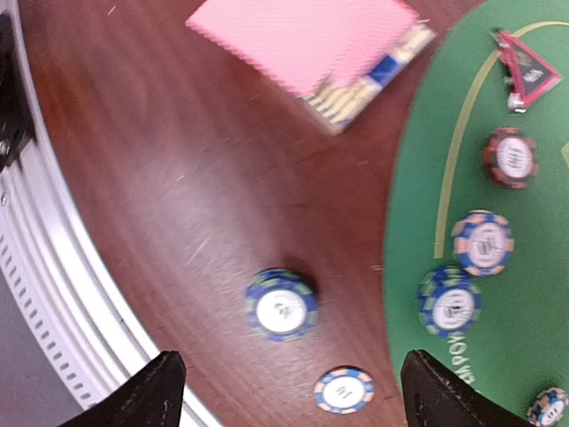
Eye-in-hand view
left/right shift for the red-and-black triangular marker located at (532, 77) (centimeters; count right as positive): +17.4
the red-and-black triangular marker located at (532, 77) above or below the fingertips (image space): above
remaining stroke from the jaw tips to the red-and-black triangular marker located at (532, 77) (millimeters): 118
